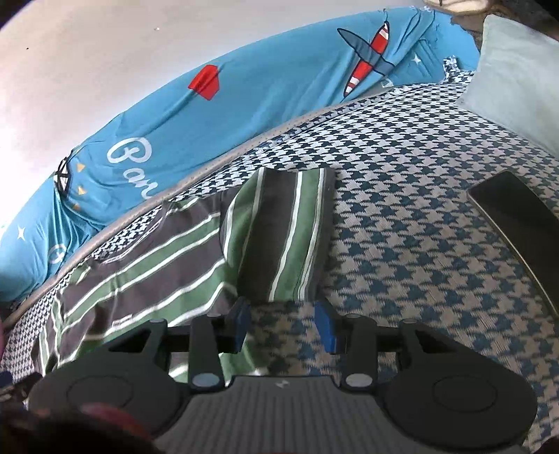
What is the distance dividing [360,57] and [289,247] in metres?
0.400

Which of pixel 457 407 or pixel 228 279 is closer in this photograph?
pixel 457 407

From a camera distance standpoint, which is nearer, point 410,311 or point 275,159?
point 410,311

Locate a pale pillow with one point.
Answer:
(516, 77)

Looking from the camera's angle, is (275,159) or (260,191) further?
(275,159)

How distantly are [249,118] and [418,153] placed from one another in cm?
27.3

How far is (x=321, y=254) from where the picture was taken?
0.235m

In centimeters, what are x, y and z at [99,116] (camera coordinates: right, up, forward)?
(-37.1, 25.7, 38.9)

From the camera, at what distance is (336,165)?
311 mm

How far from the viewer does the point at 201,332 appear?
7.8cm

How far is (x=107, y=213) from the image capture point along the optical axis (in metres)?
0.412

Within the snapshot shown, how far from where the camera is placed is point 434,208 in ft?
0.741

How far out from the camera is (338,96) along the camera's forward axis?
0.412m

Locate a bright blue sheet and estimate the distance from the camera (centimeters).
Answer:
(244, 94), 38.2 centimeters

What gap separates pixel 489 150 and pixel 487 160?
2.3cm

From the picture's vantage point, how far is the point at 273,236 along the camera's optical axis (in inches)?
10.55

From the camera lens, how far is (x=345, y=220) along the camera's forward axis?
25.4cm

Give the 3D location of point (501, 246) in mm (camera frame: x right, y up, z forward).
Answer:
(200, -4, 173)

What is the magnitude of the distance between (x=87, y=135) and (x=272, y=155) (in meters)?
0.408
